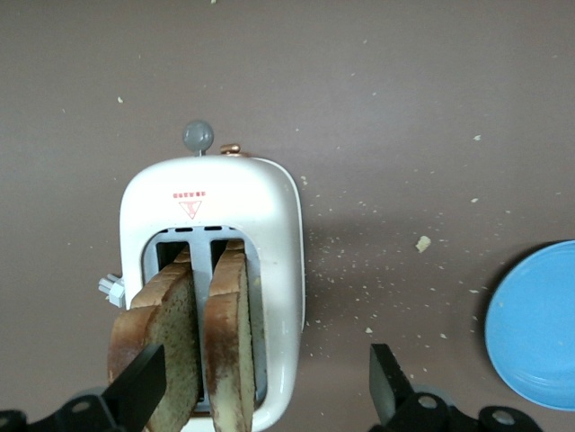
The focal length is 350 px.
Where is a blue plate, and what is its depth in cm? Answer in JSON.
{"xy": [530, 323], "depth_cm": 40.1}
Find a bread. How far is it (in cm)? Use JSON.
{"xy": [160, 317], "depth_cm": 21.7}
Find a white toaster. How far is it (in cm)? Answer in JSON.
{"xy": [202, 202], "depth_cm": 24.7}
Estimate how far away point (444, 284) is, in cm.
40.8
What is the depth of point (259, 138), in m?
0.399
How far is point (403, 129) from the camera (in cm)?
38.8
